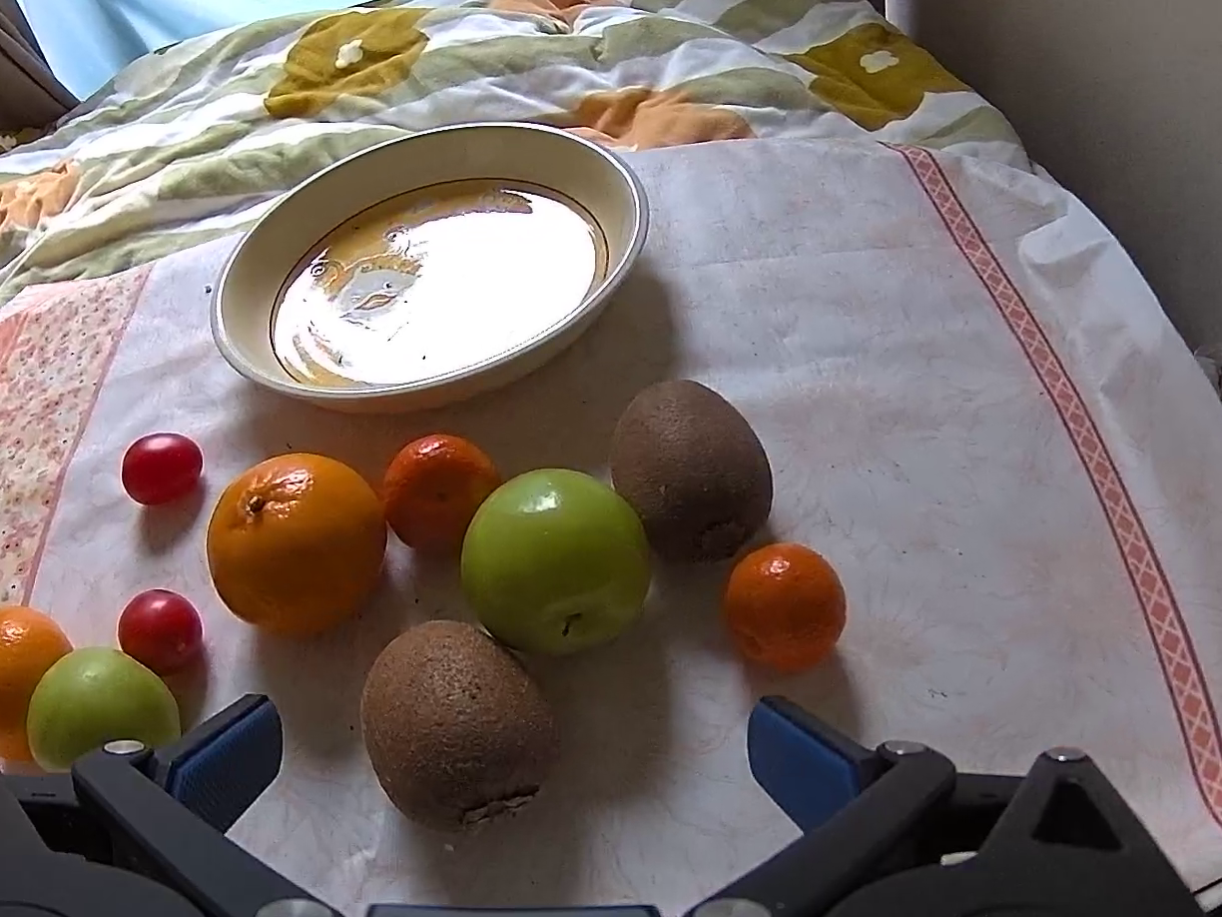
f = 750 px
- Which way could the red tomato seen at (163, 463) slide in the image and risk hitting the brown kiwi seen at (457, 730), right or left?
- right
- With view-space z negative in front of the camera, would the red tomato seen at (163, 463) or the brown kiwi have a z of greater magnitude? Answer the red tomato seen at (163, 463) or the brown kiwi.
- the red tomato
- If the picture were mirrored top-to-bottom, would the red tomato seen at (163, 463) then sit nearer the bottom edge than the brown kiwi?
- yes
- Suppose a robot must pull the red tomato seen at (163, 463), not push it, so it lines up with the image centre. Which side of the red tomato seen at (163, 463) should the gripper hold, right or left?
- right
- With y measured upward from the image's bottom edge, which of the brown kiwi or the red tomato seen at (163, 463) comes first when sorting by y ascending?
- the brown kiwi
- Would it be incorrect to say the brown kiwi sits farther from the lens than the red tomato seen at (163, 463)?
- yes
